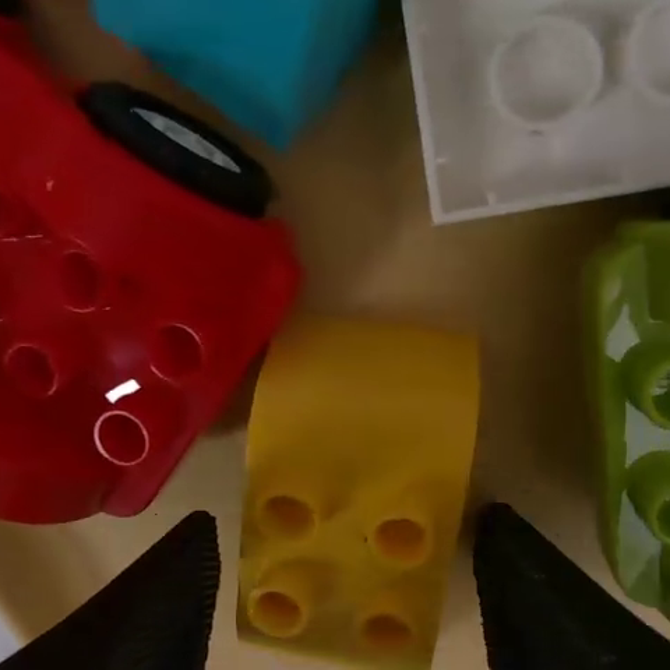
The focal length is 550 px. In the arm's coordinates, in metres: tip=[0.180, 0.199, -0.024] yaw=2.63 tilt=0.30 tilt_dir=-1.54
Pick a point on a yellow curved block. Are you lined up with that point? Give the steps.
Yellow curved block: at (362, 420)
Where the gripper would land: (348, 538)
Gap right in the image ~ 0.004 m
Gap up in the image ~ 0.028 m
Image right, in the arm's axes = (cos(yaw), sin(yaw)) = (cos(2.63), sin(2.63)) = (-0.872, 0.490)
Image up, in the arm's axes = (-sin(yaw), cos(yaw)) = (-0.490, -0.872)
Move = gap right * image right + gap up * image up = 0.004 * (-0.872, 0.490) + 0.028 * (-0.490, -0.872) = (-0.017, -0.022) m
Target = tip + move = (0.180, 0.199) + (-0.017, -0.022) = (0.163, 0.177) m
Length of the move = sqrt((-0.017)**2 + (-0.022)**2) = 0.028 m
Lined up (within 0.02 m)? 0.028 >= 0.02, so no
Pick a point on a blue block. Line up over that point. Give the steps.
Blue block: at (265, 57)
Where the gripper would land: (348, 538)
Gap right in the image ~ -0.006 m
Gap up in the image ~ 0.072 m
Image right, in the arm's axes = (cos(yaw), sin(yaw)) = (cos(2.63), sin(2.63)) = (-0.872, 0.490)
Image up, in the arm's axes = (-sin(yaw), cos(yaw)) = (-0.490, -0.872)
Move = gap right * image right + gap up * image up = -0.006 * (-0.872, 0.490) + 0.072 * (-0.490, -0.872) = (-0.030, -0.066) m
Target = tip + move = (0.180, 0.199) + (-0.030, -0.066) = (0.150, 0.133) m
Length of the move = sqrt((-0.030)**2 + (-0.066)**2) = 0.072 m
Lined up to begin with (within 0.02 m)? 0.072 >= 0.02, so no
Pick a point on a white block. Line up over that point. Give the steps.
White block: at (585, 98)
Where the gripper would land: (348, 538)
Gap right in the image ~ 0.029 m
Gap up in the image ~ 0.067 m
Image right, in the arm's axes = (cos(yaw), sin(yaw)) = (cos(2.63), sin(2.63)) = (-0.872, 0.490)
Image up, in the arm's axes = (-sin(yaw), cos(yaw)) = (-0.490, -0.872)
Move = gap right * image right + gap up * image up = 0.029 * (-0.872, 0.490) + 0.067 * (-0.490, -0.872) = (-0.058, -0.044) m
Target = tip + move = (0.180, 0.199) + (-0.058, -0.044) = (0.122, 0.155) m
Length of the move = sqrt((-0.058)**2 + (-0.044)**2) = 0.073 m
Lined up to begin with (within 0.02 m)? 0.073 >= 0.02, so no
